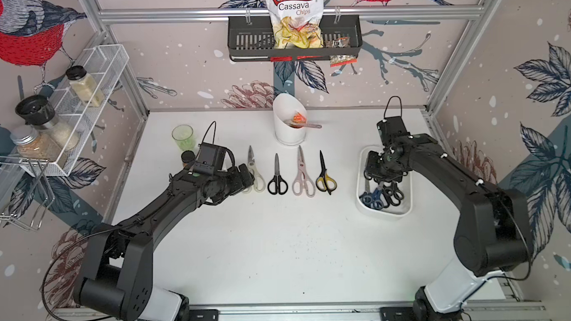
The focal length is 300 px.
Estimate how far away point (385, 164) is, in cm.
78.0
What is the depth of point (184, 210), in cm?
58.3
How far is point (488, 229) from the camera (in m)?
0.470
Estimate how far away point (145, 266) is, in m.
0.443
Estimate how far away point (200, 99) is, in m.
1.238
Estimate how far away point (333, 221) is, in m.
0.926
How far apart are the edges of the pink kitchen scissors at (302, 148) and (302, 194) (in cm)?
17.5
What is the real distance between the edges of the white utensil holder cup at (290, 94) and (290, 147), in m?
0.192
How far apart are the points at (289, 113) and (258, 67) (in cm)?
21.8
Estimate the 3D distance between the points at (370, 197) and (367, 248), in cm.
16.0
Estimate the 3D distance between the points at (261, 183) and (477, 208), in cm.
65.3
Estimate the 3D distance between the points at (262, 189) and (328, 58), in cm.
46.7
